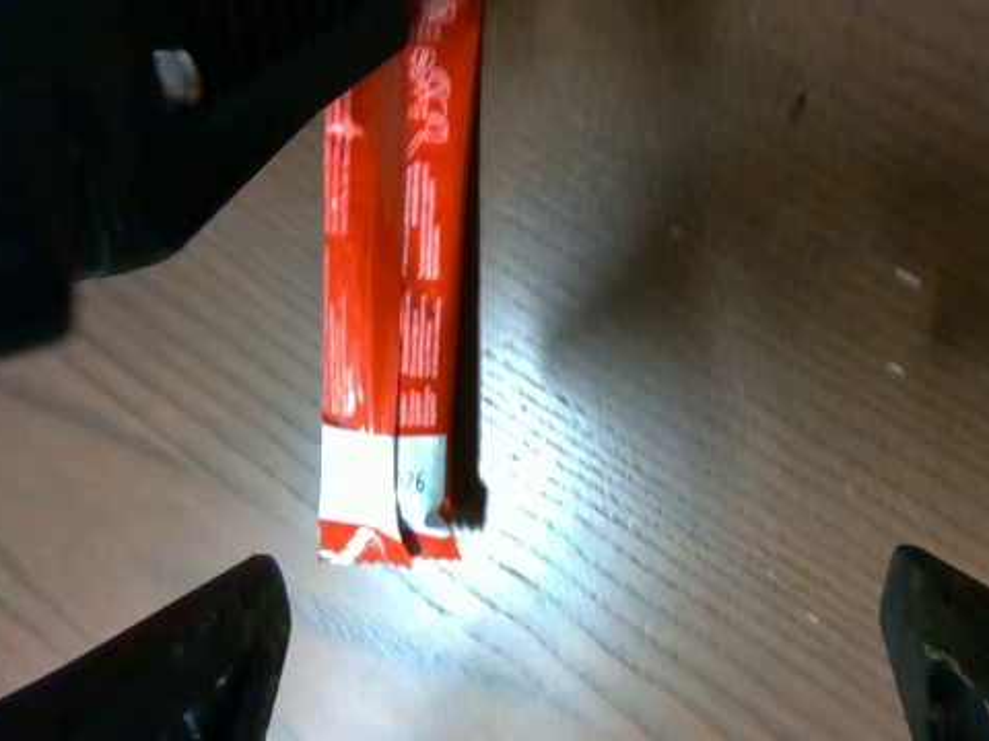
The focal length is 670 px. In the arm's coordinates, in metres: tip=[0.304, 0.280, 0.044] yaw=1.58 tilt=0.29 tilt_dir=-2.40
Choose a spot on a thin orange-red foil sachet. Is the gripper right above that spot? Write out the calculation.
Thin orange-red foil sachet: pixel (402, 126)
Where the gripper would land: (622, 476)
Gap right in the image ≈ -0.044 m
Gap up in the image ≈ 0.073 m
Image right, in the arm's axes = (cos(yaw), sin(yaw)) = (cos(1.58), sin(1.58)) = (-0.009, 1.000)
Image up, in the arm's axes = (-sin(yaw), cos(yaw)) = (-1.000, -0.009)
Move = gap right * image right + gap up * image up = -0.044 * (-0.009, 1.000) + 0.073 * (-1.000, -0.009) = (-0.073, -0.045) m
Goal = tip + move = (0.304, 0.280) + (-0.073, -0.045) = (0.231, 0.235) m
Distance to move = sqrt((-0.073)^2 + (-0.045)^2) = 0.086 m
Lined up (within 0.02 m)? 0.086 >= 0.02, so no
